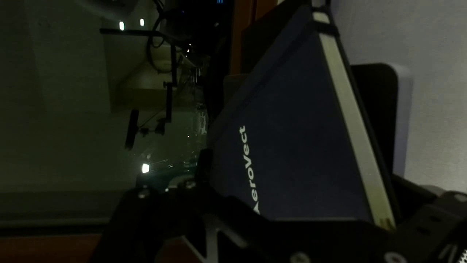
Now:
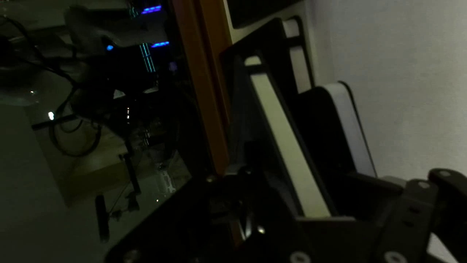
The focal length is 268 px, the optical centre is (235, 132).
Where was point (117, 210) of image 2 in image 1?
[146, 128]
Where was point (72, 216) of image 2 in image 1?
[113, 121]
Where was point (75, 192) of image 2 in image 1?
[121, 101]
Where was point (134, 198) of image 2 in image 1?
[163, 124]
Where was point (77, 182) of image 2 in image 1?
[125, 92]
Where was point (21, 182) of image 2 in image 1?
[81, 75]
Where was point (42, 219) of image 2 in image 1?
[90, 113]
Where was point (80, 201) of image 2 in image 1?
[123, 111]
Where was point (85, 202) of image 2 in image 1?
[127, 113]
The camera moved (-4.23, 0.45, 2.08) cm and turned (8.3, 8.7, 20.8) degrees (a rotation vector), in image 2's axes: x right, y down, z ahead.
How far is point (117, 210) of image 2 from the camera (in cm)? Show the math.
Match in image 1: (146, 128)
Lens distortion: small
With the camera's turn undone = (146, 128) rotated by (-8.3, -8.7, -20.8) degrees = (109, 210)
Shift in x = 109 - 117 = -8 px, too small to triangulate
Depth by eye ≈ 101.6 cm
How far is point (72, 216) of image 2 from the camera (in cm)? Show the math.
Match in image 1: (113, 121)
Lens distortion: small
With the camera's turn undone = (113, 121) rotated by (-8.3, -8.7, -20.8) degrees = (70, 217)
Shift in x = 70 - 72 = -2 px, too small to triangulate
Depth by eye ≈ 353.7 cm
